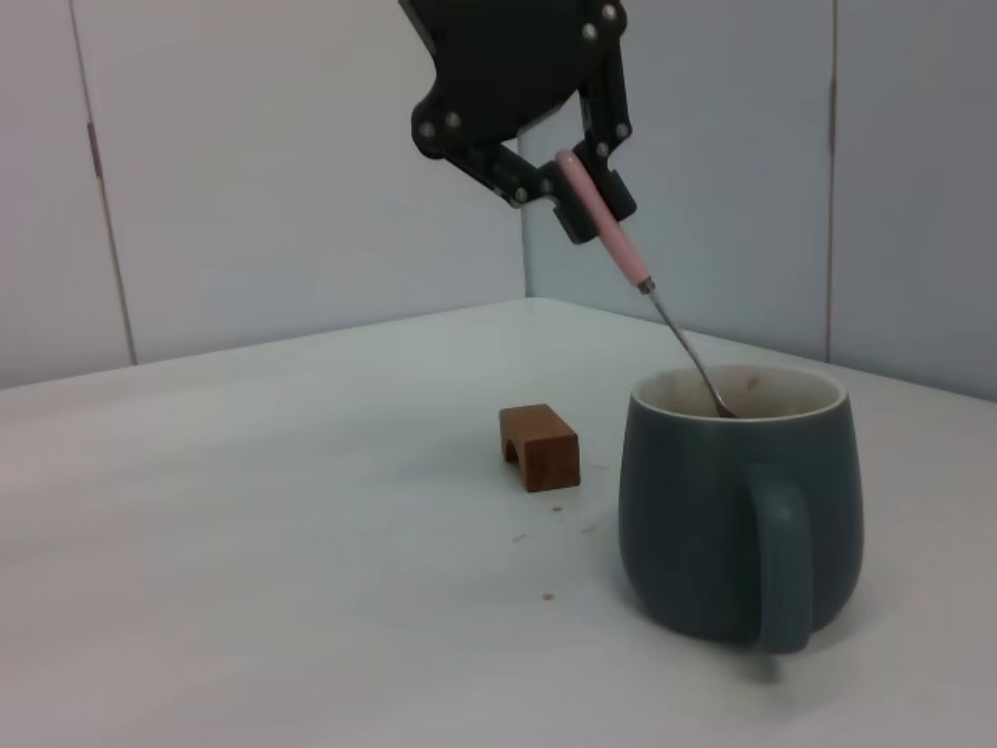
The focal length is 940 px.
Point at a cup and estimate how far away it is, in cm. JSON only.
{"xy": [742, 536], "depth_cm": 32.1}
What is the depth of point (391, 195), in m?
0.94
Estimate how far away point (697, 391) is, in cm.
38.2
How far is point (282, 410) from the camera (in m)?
0.68
